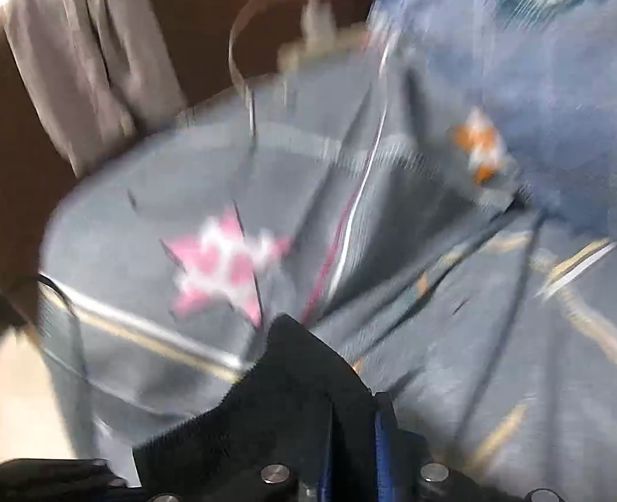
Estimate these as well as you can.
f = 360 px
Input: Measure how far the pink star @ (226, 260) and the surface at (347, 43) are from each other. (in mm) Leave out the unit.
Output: 388
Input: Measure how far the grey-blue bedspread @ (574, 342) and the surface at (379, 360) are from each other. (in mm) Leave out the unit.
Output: 130
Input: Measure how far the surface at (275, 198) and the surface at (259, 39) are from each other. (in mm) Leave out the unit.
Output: 297
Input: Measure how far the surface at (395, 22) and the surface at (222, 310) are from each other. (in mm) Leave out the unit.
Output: 428
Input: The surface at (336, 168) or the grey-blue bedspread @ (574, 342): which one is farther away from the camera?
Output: surface at (336, 168)
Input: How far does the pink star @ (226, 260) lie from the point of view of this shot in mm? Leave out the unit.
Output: 264
